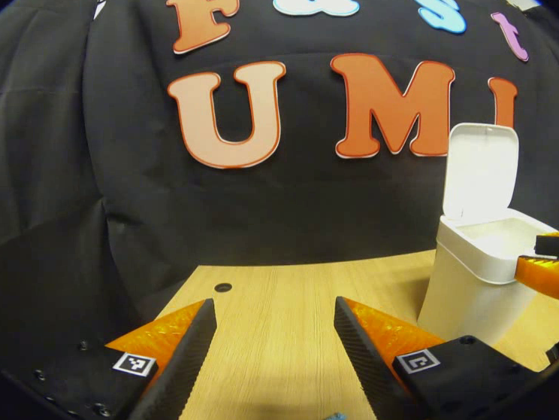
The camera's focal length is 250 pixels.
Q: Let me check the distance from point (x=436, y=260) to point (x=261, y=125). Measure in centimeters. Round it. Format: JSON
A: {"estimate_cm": 50}
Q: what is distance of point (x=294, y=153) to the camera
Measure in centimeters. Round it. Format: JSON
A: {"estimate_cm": 57}
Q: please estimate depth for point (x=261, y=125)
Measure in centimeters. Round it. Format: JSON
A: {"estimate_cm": 54}
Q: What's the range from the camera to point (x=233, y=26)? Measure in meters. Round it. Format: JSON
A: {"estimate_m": 0.43}
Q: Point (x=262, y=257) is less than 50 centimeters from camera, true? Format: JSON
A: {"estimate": false}
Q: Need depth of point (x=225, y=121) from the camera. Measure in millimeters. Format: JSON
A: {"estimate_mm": 550}
